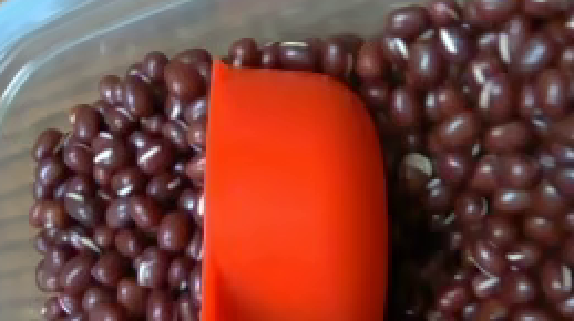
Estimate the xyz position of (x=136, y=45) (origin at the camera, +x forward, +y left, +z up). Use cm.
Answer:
(14.4, 3.0, 2.3)

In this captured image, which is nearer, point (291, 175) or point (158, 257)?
point (291, 175)

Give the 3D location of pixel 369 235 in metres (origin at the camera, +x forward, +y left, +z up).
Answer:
(0.110, -0.012, -0.012)

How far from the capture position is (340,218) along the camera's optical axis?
0.11 metres

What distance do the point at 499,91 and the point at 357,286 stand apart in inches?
1.54

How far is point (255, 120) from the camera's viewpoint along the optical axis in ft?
0.37

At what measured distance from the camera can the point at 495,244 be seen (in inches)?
4.67

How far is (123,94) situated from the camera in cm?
14.2

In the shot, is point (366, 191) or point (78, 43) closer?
point (366, 191)

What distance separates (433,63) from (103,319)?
7.8cm

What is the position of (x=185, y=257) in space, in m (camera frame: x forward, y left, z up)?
(0.136, 0.020, -0.019)

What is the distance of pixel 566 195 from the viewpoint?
0.379ft

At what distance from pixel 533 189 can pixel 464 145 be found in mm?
13

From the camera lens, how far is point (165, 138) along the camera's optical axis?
14.0 centimetres

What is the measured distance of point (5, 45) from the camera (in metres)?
0.13

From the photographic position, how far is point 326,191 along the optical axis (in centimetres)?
10.7

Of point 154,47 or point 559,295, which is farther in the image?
point 154,47

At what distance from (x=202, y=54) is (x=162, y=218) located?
0.106 feet

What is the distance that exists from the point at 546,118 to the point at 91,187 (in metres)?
0.09

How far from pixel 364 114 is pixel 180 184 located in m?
0.04

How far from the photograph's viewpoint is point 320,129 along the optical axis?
0.371ft
